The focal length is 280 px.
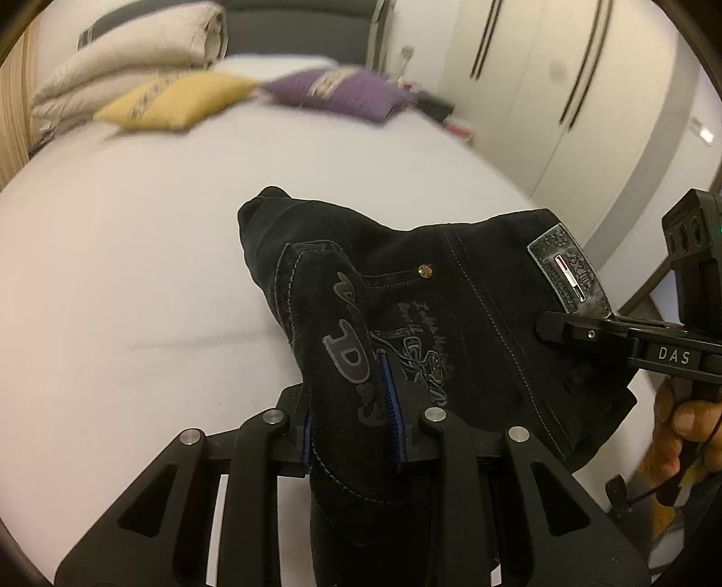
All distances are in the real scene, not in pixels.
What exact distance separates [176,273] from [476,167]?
683 millimetres

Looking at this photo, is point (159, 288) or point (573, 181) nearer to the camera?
point (159, 288)

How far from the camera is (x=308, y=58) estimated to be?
3.948 feet

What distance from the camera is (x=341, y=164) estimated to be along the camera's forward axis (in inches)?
18.43

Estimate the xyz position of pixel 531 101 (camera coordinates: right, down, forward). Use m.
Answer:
(0.972, -1.071, 1.044)

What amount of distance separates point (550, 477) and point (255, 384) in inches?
7.96

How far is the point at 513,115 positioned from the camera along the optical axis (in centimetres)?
119.0

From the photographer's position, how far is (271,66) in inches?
39.93

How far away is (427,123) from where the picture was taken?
0.841m

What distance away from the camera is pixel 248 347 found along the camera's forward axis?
0.722ft

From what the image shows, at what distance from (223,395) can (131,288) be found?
169 millimetres

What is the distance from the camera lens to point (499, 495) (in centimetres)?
5.6

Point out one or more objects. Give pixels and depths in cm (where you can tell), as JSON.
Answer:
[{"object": "yellow cushion", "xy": [176, 100], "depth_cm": 50.9}, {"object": "black pants", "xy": [451, 325]}, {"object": "white bed", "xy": [136, 271], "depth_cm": 24.5}, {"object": "purple cushion", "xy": [339, 93], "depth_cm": 66.3}]

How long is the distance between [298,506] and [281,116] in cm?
82.3

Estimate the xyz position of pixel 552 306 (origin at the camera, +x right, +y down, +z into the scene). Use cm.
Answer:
(14.3, 0.9, 16.8)

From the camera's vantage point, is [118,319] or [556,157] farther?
[556,157]

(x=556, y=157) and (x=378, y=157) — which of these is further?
(x=556, y=157)

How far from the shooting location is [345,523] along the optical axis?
74 mm
